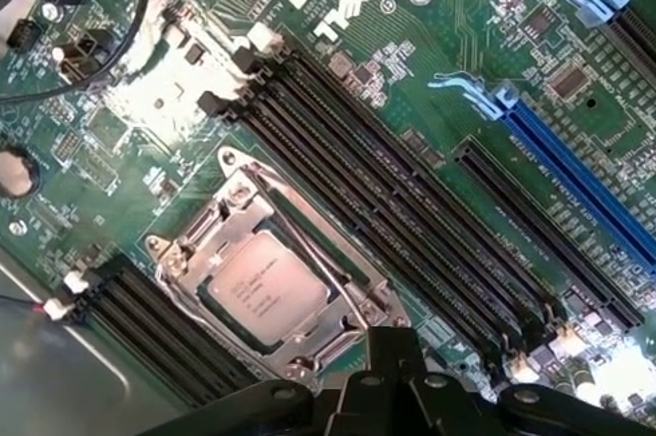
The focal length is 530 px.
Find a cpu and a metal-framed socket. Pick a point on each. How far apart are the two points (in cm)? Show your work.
Cpu: pixel (267, 289), depth ≈ 21.3 cm
Metal-framed socket: pixel (196, 265), depth ≈ 21.9 cm
Offset in the image plane ≈ 3.2 cm
Depth offset = 21.9 - 21.3 = 0.6 cm
Distance = sqrt(offset in the image plane^2 + depth offset^2) = sqrt(3.2^2 + 0.6^2) = 3.3 cm
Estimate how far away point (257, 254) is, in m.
0.209
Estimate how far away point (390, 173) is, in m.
0.192
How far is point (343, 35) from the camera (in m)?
0.182
